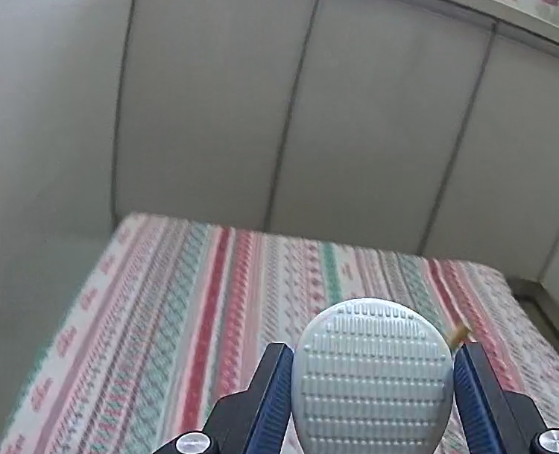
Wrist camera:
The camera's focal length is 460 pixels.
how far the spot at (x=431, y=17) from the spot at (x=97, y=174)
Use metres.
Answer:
Looks like 0.812 metres.
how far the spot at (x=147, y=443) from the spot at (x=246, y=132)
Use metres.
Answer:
Looks like 0.797 metres.
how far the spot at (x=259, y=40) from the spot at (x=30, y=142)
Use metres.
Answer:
Looks like 0.528 metres.
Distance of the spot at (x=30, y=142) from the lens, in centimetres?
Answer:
About 63.7 centimetres from the camera.
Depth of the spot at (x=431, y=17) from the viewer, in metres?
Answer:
Approximately 0.895 metres.
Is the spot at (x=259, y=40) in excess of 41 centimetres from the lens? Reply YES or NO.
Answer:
YES
